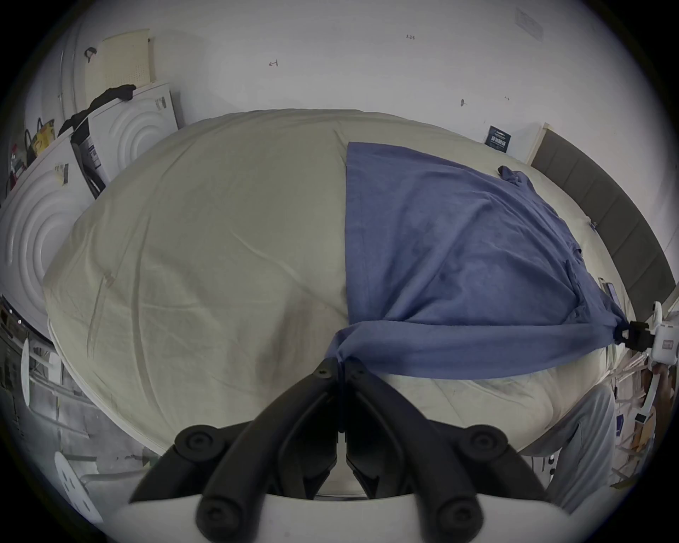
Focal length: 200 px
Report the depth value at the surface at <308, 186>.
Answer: 10.9 in
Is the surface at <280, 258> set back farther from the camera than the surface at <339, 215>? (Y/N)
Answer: N
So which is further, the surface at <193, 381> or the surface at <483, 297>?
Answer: the surface at <483, 297>
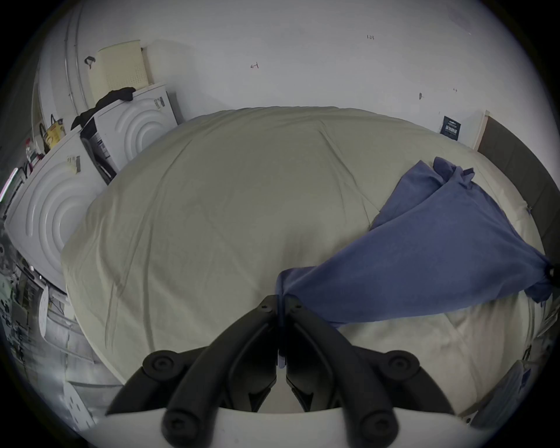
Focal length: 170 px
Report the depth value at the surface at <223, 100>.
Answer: 33.3 in
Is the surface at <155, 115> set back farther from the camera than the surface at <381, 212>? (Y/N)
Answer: Y
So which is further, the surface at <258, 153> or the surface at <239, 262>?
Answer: the surface at <258, 153>
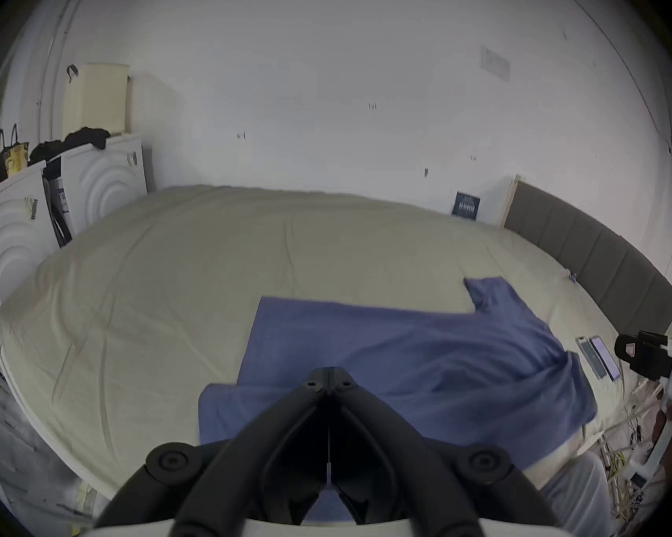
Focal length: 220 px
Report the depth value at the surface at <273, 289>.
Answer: 15.3 in
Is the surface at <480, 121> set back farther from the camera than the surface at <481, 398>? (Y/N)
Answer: Y
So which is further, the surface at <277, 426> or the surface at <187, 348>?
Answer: the surface at <187, 348>
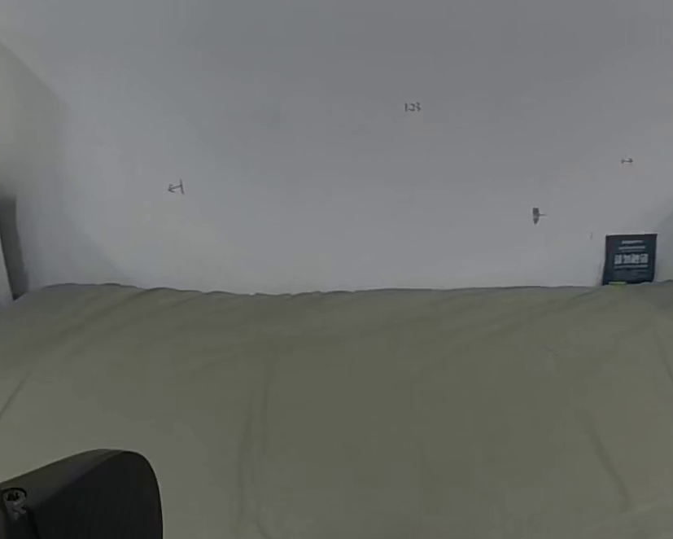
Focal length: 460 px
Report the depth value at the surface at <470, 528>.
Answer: 17.4 in
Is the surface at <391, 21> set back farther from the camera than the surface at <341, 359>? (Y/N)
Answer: Y
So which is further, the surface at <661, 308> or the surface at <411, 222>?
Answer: the surface at <411, 222>
